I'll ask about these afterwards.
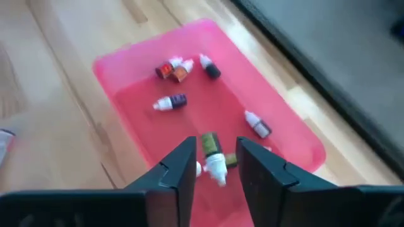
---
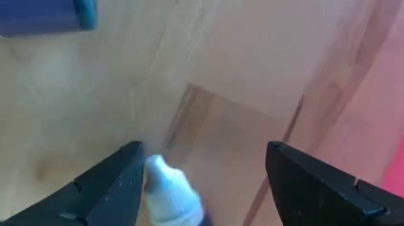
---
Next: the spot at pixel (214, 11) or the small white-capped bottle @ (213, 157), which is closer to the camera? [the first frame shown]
small white-capped bottle @ (213, 157)
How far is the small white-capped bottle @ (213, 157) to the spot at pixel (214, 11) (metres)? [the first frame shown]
0.306
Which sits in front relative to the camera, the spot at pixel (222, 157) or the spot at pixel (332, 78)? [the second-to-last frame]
spot at pixel (222, 157)
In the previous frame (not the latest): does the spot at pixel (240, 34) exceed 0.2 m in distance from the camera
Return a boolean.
true
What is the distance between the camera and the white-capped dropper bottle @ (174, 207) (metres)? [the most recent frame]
0.107
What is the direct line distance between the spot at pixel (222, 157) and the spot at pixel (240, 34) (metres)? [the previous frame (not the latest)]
0.255
